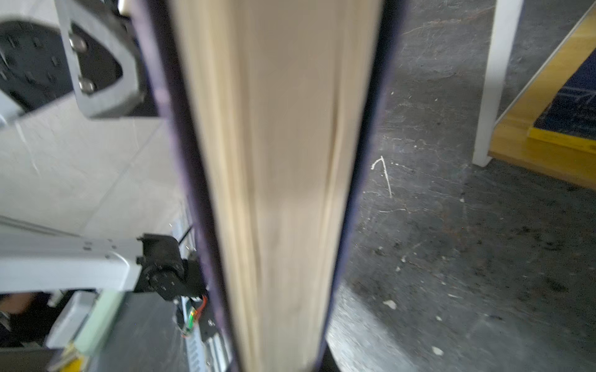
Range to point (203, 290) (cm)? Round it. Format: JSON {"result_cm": 40}
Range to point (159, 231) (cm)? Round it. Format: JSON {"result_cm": 67}
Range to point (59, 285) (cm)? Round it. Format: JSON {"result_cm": 28}
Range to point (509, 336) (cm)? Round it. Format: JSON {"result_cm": 19}
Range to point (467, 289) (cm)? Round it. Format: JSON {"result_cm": 21}
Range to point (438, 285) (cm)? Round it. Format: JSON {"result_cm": 23}
